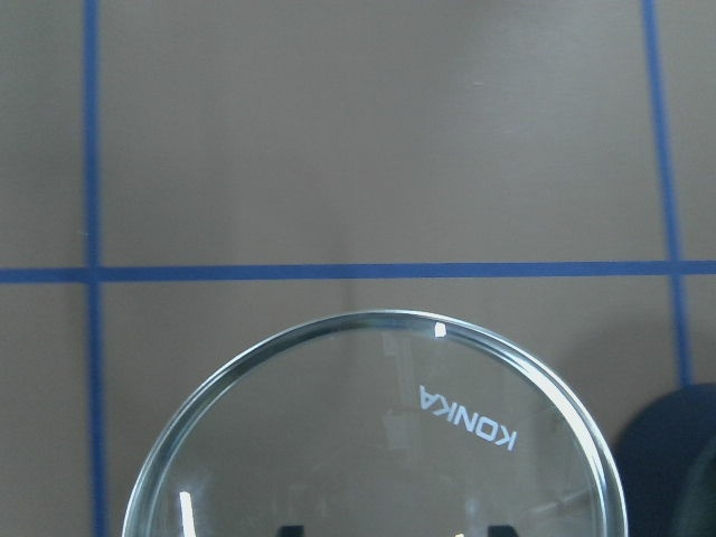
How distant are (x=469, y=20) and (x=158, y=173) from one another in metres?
0.24

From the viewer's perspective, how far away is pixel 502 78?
369 millimetres

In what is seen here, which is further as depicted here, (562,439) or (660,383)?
(660,383)

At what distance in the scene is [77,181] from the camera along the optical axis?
0.35m

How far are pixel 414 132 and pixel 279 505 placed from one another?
0.828ft

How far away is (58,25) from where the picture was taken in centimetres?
35.7

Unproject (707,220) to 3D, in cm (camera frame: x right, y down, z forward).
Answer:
(25.0, -3.6, 37.0)

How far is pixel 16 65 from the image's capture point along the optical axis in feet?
1.16

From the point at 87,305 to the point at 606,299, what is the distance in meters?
0.36

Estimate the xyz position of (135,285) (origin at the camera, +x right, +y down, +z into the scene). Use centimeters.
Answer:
(-15.0, 1.0, 35.1)

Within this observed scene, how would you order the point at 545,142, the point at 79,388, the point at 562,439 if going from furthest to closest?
the point at 545,142, the point at 79,388, the point at 562,439

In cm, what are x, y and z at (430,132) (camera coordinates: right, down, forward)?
(5.1, -9.7, 36.5)

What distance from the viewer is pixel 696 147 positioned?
37.3 centimetres

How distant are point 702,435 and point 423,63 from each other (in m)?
0.29

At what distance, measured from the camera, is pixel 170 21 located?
360mm

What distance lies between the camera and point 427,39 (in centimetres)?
36.8

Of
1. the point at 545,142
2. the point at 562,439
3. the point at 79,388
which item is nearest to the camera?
the point at 562,439

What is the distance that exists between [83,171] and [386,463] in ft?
0.91

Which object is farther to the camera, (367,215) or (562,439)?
(367,215)

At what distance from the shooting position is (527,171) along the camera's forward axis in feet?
1.20

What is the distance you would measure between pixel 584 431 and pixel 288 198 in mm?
232

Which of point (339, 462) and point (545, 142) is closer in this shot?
point (339, 462)

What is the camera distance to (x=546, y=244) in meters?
0.36
